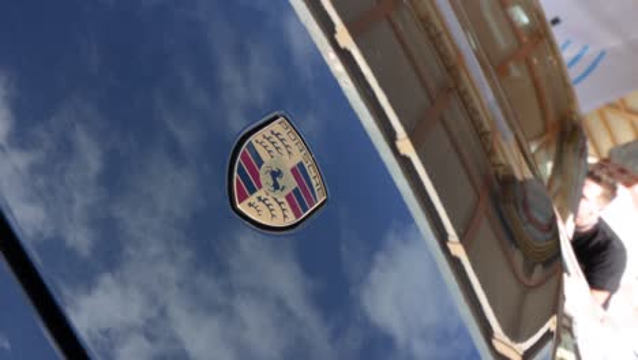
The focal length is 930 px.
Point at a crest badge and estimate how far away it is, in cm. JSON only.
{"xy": [274, 176], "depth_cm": 46.5}
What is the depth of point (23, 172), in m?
0.411
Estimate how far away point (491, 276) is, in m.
0.540
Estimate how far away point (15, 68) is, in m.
0.412
